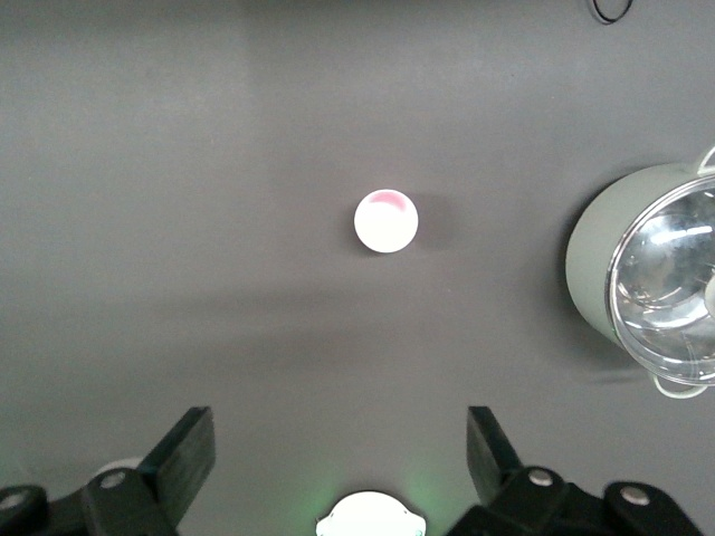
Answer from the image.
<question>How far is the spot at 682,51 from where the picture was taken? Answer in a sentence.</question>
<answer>It's about 52.9 cm away.</answer>
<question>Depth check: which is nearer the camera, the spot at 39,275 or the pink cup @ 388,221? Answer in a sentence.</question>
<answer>The pink cup @ 388,221 is nearer.</answer>
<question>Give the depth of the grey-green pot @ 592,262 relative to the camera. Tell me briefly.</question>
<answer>Around 51.7 cm.</answer>
